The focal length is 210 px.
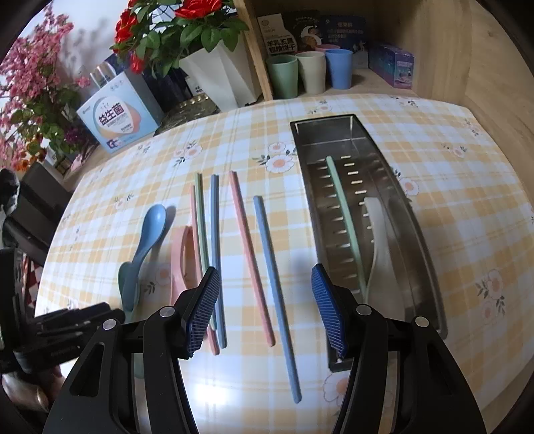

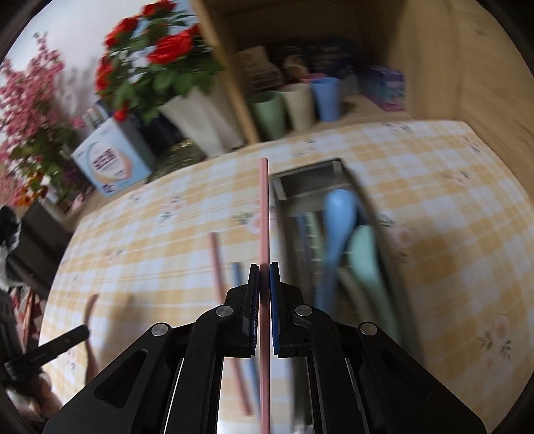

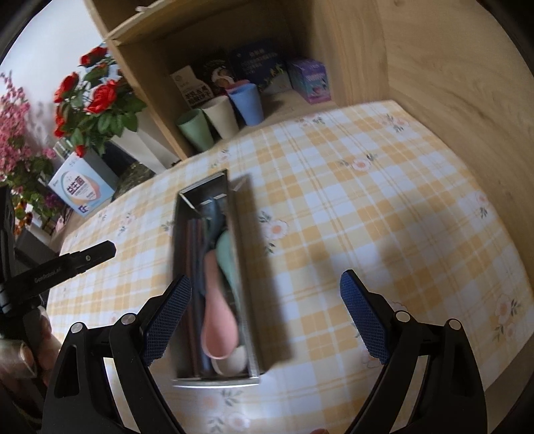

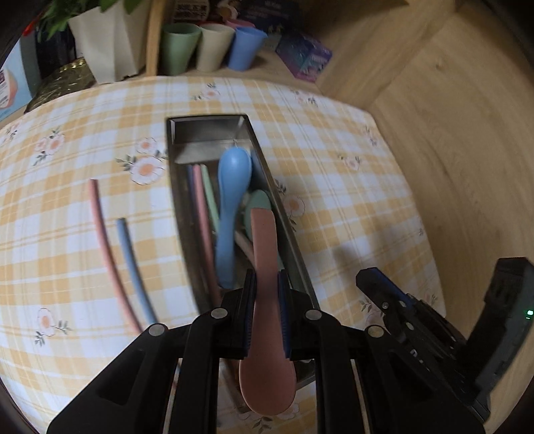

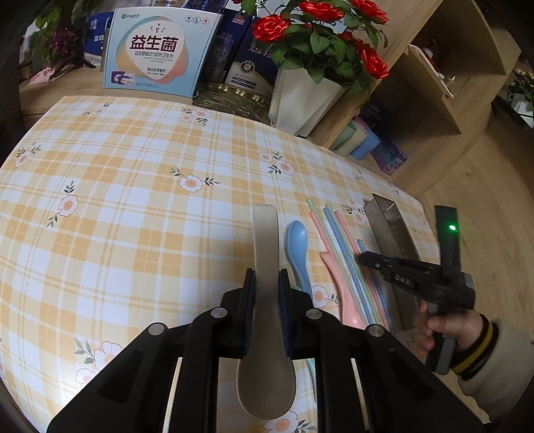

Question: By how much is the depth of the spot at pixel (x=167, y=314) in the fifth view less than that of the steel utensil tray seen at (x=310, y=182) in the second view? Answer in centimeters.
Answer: 10.2 centimeters.

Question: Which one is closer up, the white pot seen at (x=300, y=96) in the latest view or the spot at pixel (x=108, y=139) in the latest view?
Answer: The spot at pixel (x=108, y=139) in the latest view.

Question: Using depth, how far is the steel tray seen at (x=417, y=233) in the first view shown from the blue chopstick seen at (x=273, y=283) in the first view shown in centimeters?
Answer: About 14.1 centimeters.

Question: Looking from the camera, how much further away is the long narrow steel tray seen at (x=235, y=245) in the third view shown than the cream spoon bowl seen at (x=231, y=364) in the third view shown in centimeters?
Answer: About 6.0 centimeters.

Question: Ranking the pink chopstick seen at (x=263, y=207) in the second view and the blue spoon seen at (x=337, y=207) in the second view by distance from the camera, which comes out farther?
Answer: The blue spoon.

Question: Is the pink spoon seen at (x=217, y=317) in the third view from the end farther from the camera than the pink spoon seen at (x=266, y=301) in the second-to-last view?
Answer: Yes.

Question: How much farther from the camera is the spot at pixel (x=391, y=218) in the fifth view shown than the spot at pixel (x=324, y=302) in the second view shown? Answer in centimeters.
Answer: 25.3 centimeters.

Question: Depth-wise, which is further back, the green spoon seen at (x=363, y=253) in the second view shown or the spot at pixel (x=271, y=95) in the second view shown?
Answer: The spot at pixel (x=271, y=95) in the second view shown.

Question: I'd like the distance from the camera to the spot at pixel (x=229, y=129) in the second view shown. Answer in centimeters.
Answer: About 42.0 centimeters.

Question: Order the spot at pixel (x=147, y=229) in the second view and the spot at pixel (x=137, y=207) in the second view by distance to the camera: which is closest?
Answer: The spot at pixel (x=147, y=229) in the second view.

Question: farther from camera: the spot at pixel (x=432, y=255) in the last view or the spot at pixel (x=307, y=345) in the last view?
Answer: The spot at pixel (x=432, y=255) in the last view.

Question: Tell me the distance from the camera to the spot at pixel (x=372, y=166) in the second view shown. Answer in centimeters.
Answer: About 27.4 centimeters.

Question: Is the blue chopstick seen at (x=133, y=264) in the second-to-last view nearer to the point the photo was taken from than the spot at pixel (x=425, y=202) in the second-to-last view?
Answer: Yes.

